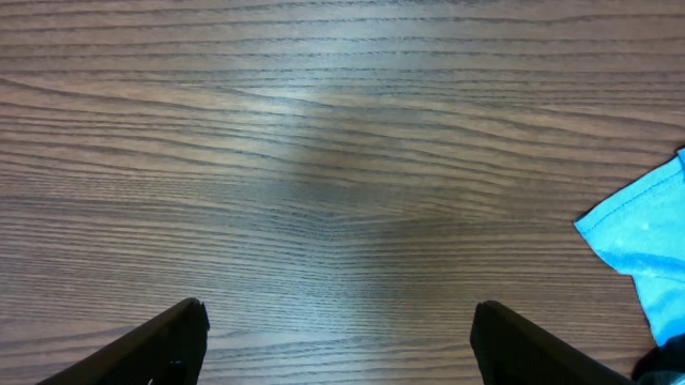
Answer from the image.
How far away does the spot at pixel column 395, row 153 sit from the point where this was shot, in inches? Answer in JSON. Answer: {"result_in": 8.3}
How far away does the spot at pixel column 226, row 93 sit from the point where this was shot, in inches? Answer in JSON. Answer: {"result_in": 8.0}
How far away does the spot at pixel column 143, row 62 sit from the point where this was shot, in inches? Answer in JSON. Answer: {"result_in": 7.8}
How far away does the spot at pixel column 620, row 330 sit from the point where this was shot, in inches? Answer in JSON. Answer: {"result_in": 9.5}
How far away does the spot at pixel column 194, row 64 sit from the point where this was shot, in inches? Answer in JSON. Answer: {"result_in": 7.8}
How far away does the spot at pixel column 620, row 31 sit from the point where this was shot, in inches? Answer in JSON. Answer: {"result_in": 7.6}
